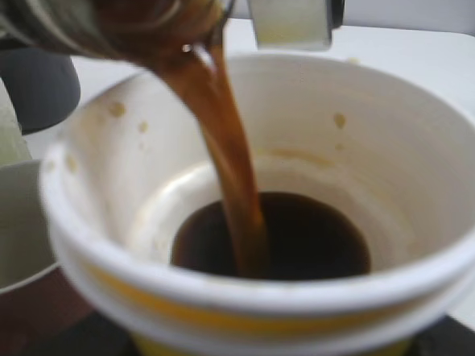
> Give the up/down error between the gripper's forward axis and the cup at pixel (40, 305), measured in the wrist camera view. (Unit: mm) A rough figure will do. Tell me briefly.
19 millimetres down in the wrist view.
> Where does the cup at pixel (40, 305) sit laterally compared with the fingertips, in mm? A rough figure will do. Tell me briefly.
Approximately 77 millimetres to the left.
